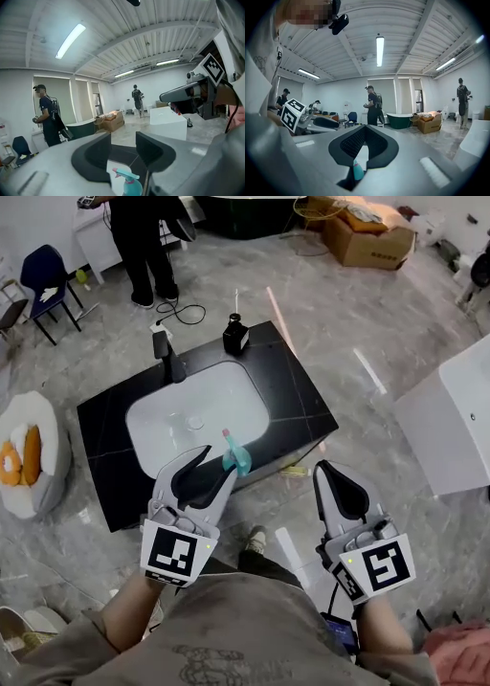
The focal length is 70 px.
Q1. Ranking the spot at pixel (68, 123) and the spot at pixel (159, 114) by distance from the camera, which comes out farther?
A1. the spot at pixel (68, 123)

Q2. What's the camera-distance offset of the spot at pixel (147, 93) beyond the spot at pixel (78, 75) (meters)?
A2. 1.36 m

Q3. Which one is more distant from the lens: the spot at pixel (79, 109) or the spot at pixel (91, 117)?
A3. the spot at pixel (91, 117)

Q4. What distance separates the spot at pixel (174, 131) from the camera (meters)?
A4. 1.03 m

